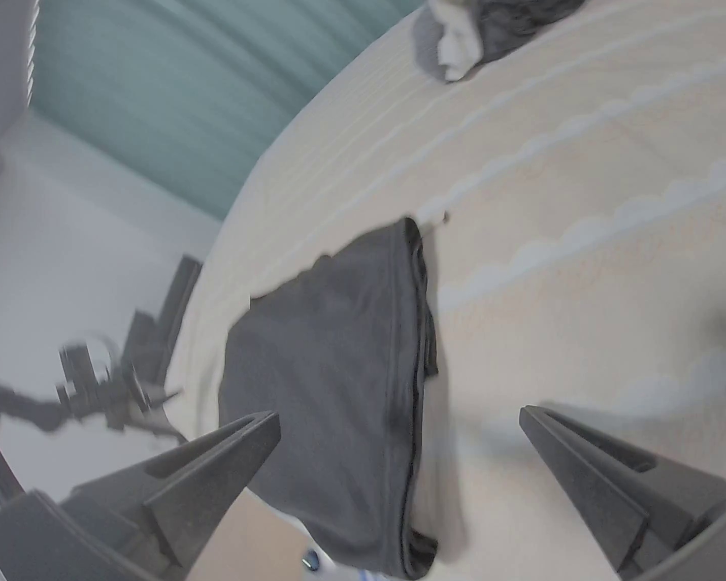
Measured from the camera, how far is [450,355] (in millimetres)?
130

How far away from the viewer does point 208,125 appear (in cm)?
160.0

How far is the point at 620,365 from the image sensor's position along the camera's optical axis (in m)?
0.069

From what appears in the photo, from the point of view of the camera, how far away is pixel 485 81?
199 millimetres

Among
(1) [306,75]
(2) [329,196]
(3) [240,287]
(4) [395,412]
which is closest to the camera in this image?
(4) [395,412]

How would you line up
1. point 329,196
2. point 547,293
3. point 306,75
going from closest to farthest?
1. point 547,293
2. point 329,196
3. point 306,75

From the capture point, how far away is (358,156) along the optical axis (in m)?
0.325

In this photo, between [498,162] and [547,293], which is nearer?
[547,293]

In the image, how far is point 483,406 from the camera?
4.18 inches

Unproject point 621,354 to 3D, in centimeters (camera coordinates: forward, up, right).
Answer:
(7.0, -2.5, 9.7)

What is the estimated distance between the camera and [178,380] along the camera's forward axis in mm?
704

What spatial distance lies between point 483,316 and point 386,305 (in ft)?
0.201

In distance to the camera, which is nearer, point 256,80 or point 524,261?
point 524,261

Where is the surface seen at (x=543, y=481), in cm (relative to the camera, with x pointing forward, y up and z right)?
(7.4, -7.5, 6.7)

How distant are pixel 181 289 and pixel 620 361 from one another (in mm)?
2785

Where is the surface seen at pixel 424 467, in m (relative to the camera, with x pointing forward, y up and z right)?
(0.114, -0.088, 0.029)

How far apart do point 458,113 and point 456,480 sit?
28.1 cm

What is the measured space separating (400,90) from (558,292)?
0.384 metres

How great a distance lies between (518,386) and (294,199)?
1.494 feet

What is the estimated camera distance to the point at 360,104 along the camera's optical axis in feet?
1.457

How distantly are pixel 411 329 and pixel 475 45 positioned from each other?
293 mm

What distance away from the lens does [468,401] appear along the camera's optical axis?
0.113 meters
